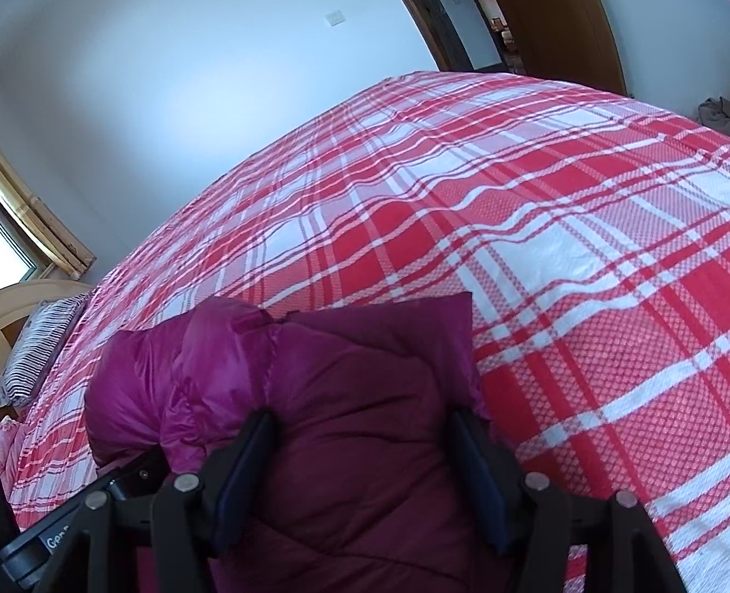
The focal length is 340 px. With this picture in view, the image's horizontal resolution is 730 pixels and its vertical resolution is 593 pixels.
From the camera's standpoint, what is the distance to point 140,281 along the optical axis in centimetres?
56.8

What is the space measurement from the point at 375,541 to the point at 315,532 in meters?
0.017

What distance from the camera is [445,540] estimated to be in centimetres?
6.9

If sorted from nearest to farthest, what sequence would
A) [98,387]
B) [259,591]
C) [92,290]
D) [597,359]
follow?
[259,591] < [597,359] < [98,387] < [92,290]

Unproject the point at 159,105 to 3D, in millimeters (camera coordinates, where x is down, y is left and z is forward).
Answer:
(-1067, 1078, 1329)

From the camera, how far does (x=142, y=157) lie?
56.98 inches

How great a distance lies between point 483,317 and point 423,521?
90 mm

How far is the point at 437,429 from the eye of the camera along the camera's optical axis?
0.314ft

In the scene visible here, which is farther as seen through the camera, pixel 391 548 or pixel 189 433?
pixel 189 433

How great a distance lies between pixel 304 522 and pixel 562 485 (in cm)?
7.8

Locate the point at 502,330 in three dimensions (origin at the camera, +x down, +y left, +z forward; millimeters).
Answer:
(13, -56, 128)

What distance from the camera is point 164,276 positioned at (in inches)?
18.02

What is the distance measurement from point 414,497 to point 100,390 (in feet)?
0.542

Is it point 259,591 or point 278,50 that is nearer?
point 259,591

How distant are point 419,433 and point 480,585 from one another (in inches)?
2.00

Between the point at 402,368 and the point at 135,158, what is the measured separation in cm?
203.3

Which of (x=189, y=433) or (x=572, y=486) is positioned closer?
(x=572, y=486)

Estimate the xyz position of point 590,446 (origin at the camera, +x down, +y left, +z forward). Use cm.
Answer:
(4.5, -7.2, 8.0)

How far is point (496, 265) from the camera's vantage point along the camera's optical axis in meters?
0.152

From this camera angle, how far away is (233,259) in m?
0.330

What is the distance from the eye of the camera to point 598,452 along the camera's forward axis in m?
0.077

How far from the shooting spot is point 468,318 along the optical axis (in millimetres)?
111

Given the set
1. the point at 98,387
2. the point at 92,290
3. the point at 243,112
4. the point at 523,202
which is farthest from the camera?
the point at 243,112
